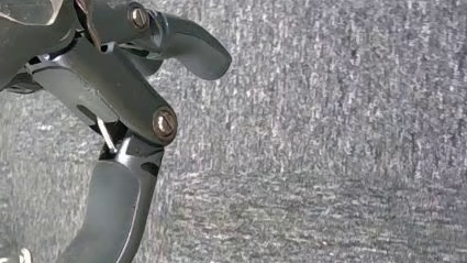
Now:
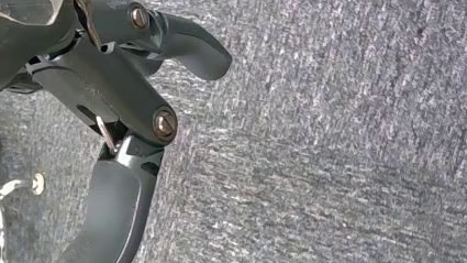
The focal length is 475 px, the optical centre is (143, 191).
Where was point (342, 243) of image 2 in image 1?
[326, 261]
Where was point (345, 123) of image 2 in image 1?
[305, 147]
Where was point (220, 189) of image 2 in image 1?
[201, 231]
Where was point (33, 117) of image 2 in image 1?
[12, 194]
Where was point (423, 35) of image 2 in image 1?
[357, 56]
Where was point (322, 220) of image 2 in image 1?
[303, 242]
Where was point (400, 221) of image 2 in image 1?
[375, 229]
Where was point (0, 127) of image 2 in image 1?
out of view
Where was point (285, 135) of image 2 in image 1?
[253, 168]
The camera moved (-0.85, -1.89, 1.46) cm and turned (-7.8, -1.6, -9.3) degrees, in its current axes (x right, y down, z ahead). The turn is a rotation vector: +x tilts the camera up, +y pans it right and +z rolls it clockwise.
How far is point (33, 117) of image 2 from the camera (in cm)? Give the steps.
Match in image 1: (12, 194)
Lens distortion: small
Corrected for the turn = (12, 194) rotated by (7.8, 1.6, 9.3) degrees = (31, 109)
Shift in y = 109 − 117 = -8 px, too small to triangulate
Estimated depth ≈ 104.8 cm
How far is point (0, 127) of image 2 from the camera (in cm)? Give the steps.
Match in image 1: out of view, so can't triangulate
Estimated depth ≈ 113.6 cm
